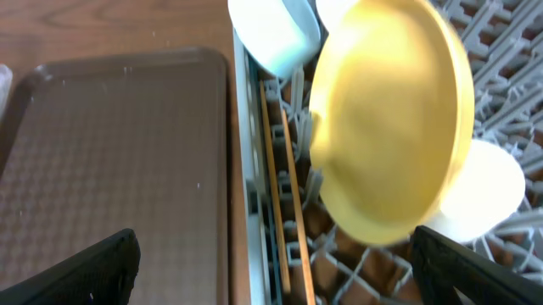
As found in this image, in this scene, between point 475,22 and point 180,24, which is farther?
point 180,24

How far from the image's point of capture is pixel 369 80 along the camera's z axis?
0.233m

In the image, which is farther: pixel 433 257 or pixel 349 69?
pixel 349 69

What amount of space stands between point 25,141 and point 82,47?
0.544ft

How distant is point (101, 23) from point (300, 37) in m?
0.356

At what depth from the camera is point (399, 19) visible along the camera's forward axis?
0.189 meters

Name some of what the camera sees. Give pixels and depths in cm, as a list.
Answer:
- white bowl (487, 191): 17.8 cm

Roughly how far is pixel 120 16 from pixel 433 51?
1.536 feet

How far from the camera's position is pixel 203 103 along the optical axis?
0.362 m

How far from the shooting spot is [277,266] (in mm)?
268

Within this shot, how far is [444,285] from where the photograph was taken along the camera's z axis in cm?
8.0

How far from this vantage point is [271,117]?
33.9 centimetres

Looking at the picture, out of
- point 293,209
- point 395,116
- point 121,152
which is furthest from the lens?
point 121,152

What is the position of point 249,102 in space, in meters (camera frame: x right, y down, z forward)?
(-0.018, -0.046, 0.258)

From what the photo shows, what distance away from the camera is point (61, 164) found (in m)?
0.340

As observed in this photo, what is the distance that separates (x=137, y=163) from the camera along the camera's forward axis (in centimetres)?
33.4

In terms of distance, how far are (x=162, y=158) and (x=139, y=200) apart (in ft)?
0.182

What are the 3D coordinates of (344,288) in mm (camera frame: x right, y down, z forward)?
(72, 131, 261)
